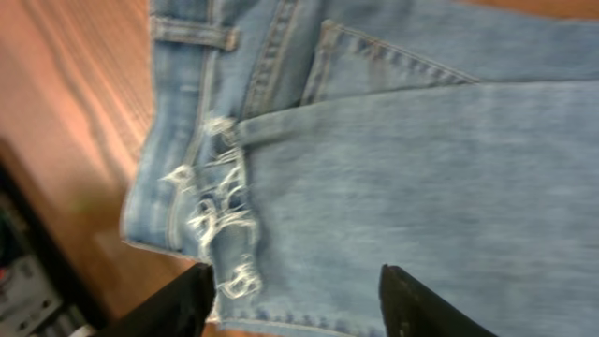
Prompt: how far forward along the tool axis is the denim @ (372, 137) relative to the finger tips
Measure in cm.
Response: 14.3 cm.

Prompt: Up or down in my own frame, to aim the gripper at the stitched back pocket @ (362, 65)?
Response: Up.

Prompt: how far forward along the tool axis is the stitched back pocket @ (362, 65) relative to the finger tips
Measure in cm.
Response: 16.6 cm.

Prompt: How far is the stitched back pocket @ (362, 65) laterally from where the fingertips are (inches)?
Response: 1.9 in right.

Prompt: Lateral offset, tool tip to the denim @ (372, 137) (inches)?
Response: 2.2 in right.

